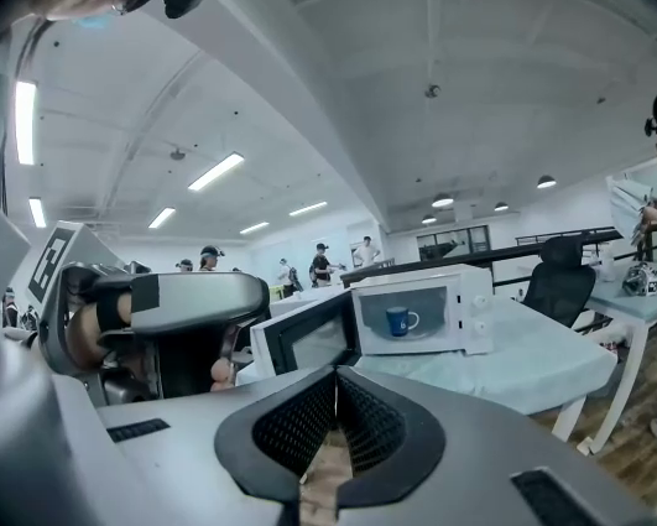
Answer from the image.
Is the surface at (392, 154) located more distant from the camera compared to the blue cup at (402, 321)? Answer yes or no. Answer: Yes.
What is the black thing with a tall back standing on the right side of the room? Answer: An office chair
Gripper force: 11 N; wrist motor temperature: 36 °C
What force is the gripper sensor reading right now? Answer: 11 N
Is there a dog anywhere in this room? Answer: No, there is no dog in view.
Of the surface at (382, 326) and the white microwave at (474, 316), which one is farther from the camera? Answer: The surface at (382, 326) is farther.
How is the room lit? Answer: Bright white ceiling lights illuminate the room, giving it a cool tone.
